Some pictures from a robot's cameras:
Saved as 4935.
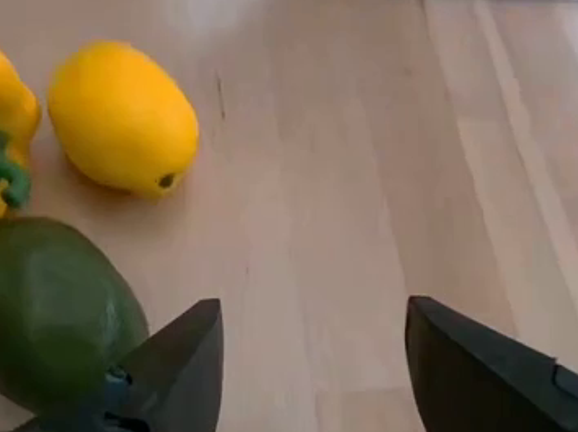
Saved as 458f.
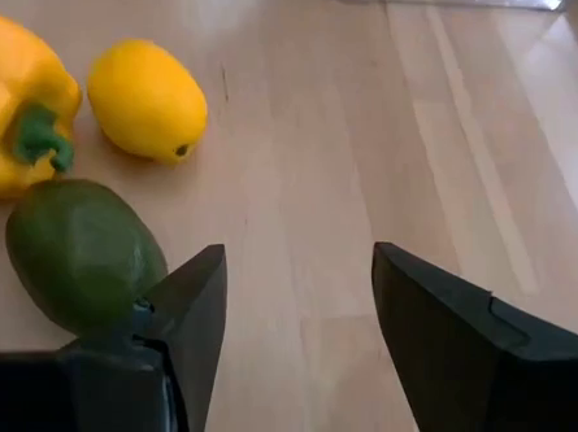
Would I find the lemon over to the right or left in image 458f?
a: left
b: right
a
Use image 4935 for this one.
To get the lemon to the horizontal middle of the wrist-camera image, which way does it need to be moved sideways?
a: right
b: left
a
